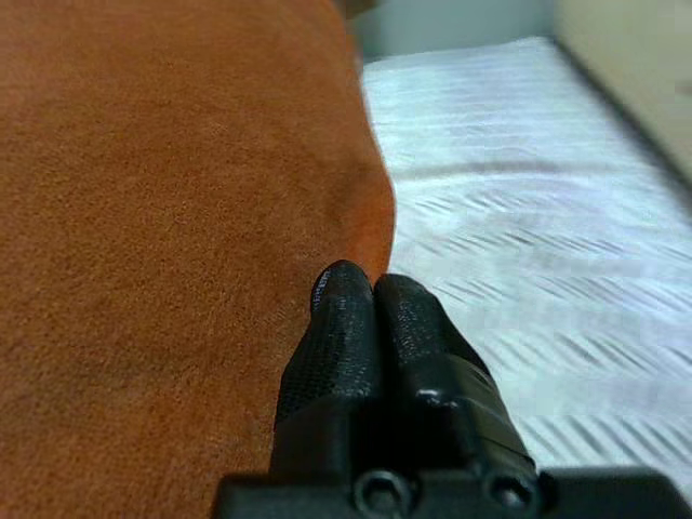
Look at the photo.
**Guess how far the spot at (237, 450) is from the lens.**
around 9.0 centimeters

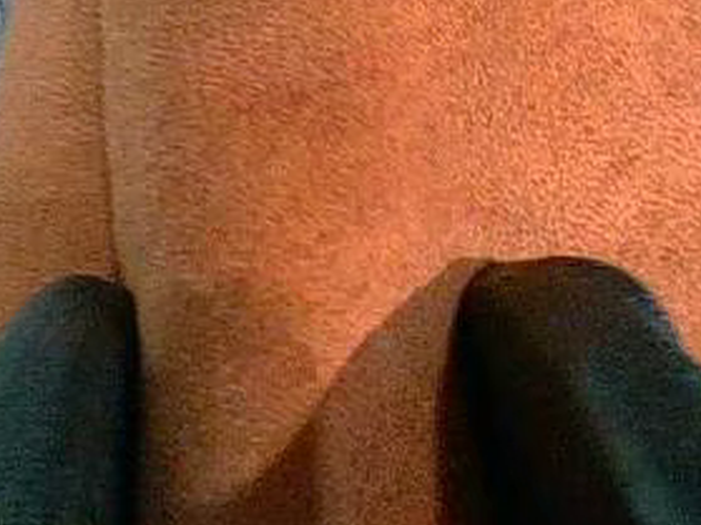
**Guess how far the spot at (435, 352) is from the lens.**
around 9.0 centimeters

